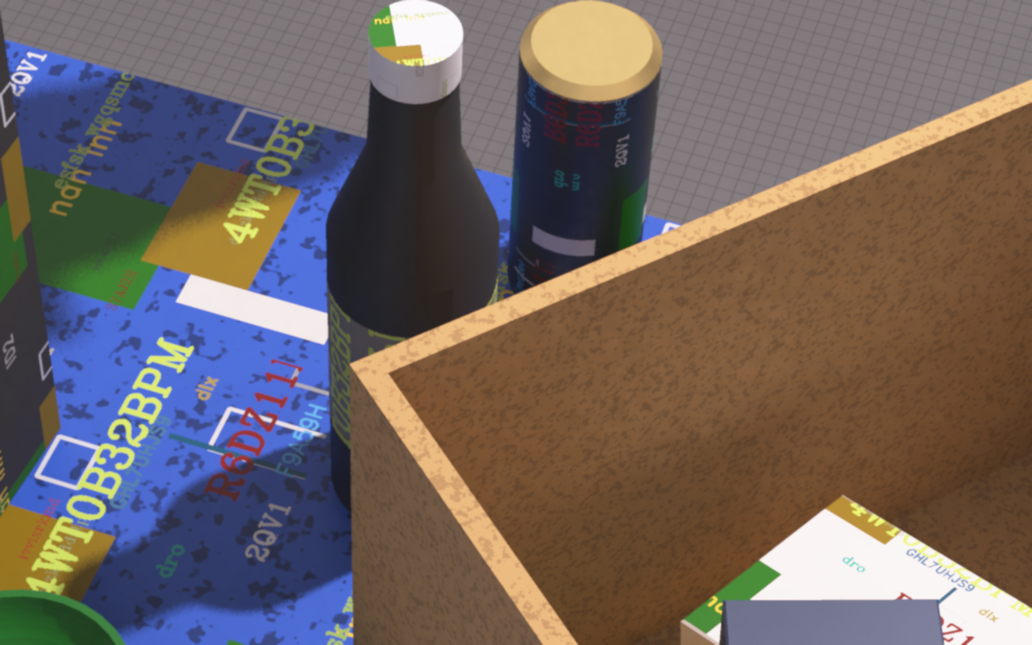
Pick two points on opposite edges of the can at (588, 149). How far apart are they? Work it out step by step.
Physical size: about 5.2 cm
Endpoints: (514, 145), (651, 153)
Size in the image = sqrt((651 - 514)^2 + (153 - 145)^2) = 137 px
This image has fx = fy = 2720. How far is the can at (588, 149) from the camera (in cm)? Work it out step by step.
Depth = focal length * physical size / size in the image = 2720 * 5.2 / 137 = 103.2 cm
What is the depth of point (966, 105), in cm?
208.2
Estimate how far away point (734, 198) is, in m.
2.009
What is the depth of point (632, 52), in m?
1.002
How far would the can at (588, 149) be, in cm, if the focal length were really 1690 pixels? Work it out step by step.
Depth = focal length * physical size / size in the image = 1690 * 5.2 / 137 = 64.1 cm
